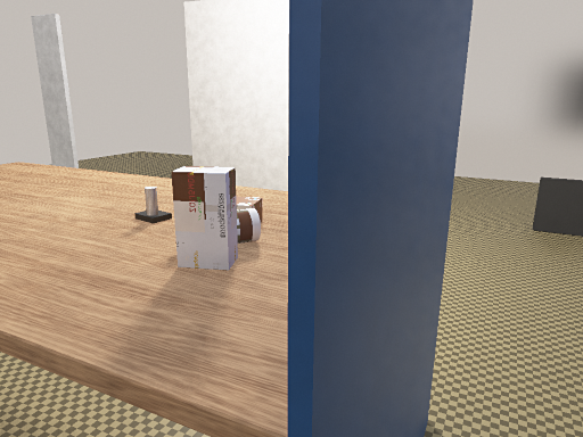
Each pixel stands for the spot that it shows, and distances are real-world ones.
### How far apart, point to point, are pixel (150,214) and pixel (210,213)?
12.8 in

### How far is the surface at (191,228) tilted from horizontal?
90 degrees

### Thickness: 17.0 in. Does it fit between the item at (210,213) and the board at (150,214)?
no

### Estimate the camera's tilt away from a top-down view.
74 degrees

